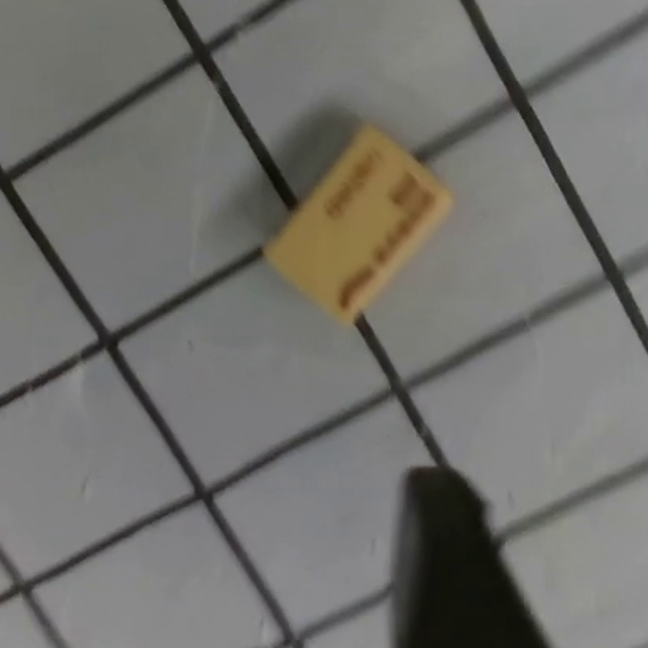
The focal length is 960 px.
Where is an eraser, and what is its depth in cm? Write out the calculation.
Pixel: (359, 226)
Edges: (302, 293), (414, 159)
Size in the image = √((414 - 302)² + (293 - 159)²) = 175 px
Real size ≈ 3.6 cm
Depth = focal length · real size / size in the image = 960 · 3.6 / 175 = 19.7 cm
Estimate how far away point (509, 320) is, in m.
0.21
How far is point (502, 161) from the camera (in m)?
0.20
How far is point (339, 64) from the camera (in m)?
0.20
